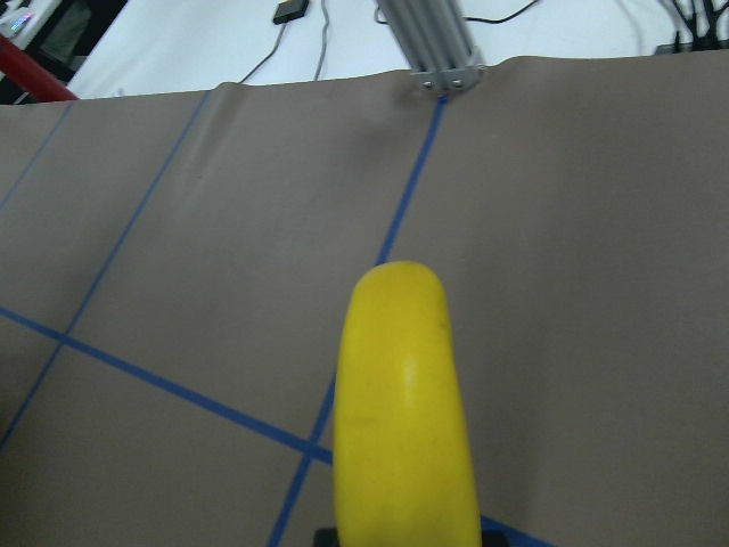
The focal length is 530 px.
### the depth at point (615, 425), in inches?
Approx. 12.7 inches

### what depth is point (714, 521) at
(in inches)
Approx. 11.0 inches

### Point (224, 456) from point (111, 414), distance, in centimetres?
Approx. 16.7 centimetres

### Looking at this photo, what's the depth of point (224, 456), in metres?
Approx. 0.447 metres

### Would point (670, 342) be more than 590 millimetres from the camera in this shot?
No

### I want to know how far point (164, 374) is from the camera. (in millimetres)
Approx. 528 millimetres

